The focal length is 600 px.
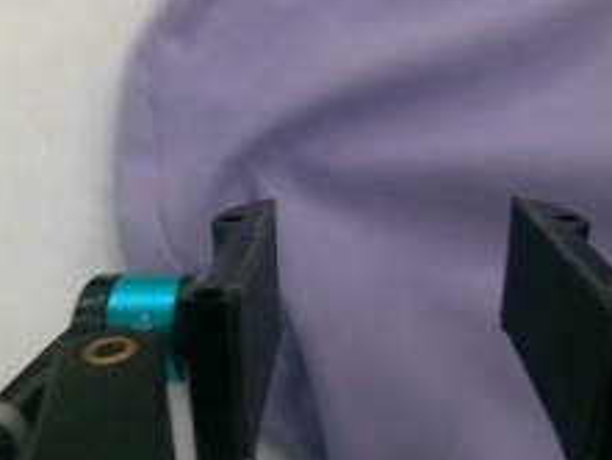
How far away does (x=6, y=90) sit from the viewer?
0.585 ft

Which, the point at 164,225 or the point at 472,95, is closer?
the point at 164,225

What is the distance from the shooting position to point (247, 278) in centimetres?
8.2

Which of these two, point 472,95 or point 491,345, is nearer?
point 491,345

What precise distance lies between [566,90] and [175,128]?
11.9 cm

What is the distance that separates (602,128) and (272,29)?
0.346ft

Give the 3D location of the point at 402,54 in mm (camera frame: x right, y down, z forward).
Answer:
(30, -54, 184)

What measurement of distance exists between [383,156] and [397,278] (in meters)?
0.041

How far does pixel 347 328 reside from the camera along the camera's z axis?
4.94 inches

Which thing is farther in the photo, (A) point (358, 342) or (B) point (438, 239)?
(B) point (438, 239)

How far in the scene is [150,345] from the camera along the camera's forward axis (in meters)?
0.073

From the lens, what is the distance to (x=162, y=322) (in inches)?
3.17

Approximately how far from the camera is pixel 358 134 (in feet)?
0.560

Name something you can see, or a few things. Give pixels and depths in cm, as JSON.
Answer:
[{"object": "cloth", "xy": [474, 76], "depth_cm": 18.5}]

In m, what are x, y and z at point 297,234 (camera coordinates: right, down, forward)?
(-0.002, 0.001, 0.149)

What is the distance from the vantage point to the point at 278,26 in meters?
0.194

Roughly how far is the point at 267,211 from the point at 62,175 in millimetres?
81

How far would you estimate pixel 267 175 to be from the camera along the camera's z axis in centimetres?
16.3
